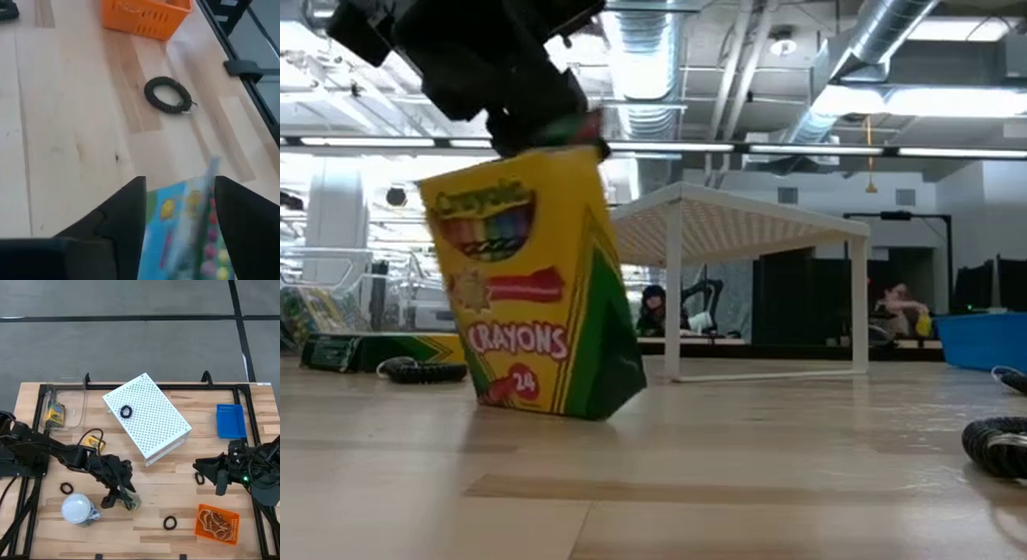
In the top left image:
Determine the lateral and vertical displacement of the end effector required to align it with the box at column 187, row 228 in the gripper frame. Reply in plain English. Shift it 0.1 inches right and 0.7 inches down.
